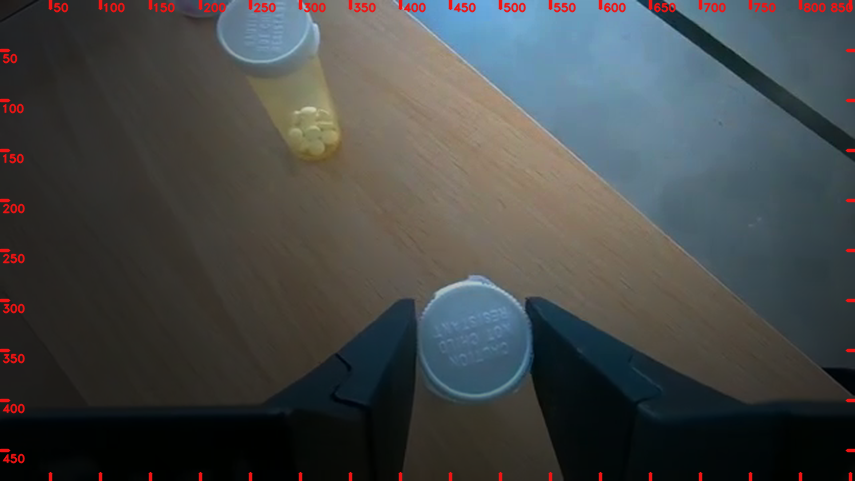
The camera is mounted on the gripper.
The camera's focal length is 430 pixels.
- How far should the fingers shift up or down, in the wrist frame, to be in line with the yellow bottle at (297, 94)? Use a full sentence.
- In the wrist view, the vertical jog that puts the tool tip in line with the yellow bottle at (297, 94) is 5.1 cm up.
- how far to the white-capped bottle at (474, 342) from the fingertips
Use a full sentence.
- The white-capped bottle at (474, 342) sits 1.3 cm from the gripper's fingertips.
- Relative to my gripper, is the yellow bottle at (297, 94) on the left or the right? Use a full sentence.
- In this image, the yellow bottle at (297, 94) sits on the gripper's left.
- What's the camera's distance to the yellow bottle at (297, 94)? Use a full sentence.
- In camera coordinates, the yellow bottle at (297, 94) has a depth of 14.4 cm.
